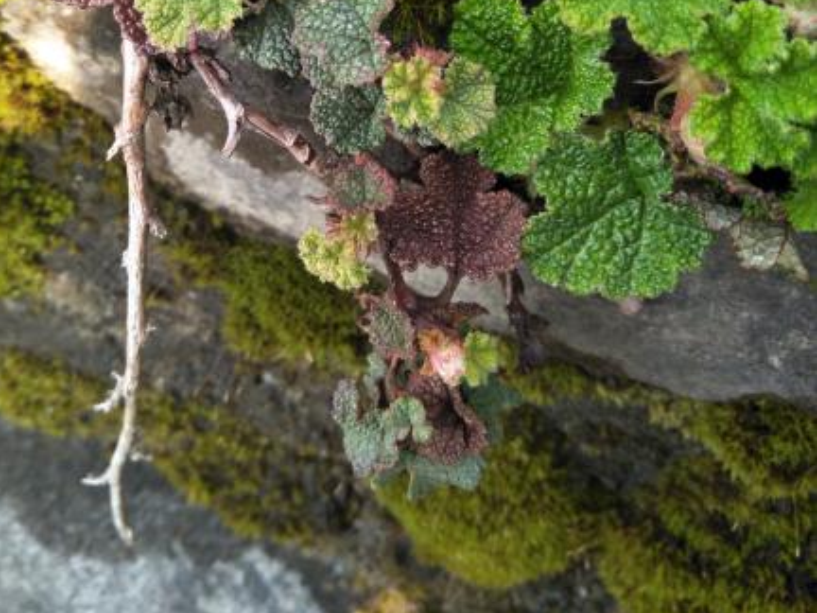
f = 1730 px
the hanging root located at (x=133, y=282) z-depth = 373 mm
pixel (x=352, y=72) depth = 327 mm
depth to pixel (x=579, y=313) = 411 mm
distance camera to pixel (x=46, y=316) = 497 mm
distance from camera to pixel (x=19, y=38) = 438 mm
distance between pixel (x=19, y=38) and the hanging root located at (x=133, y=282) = 92 mm
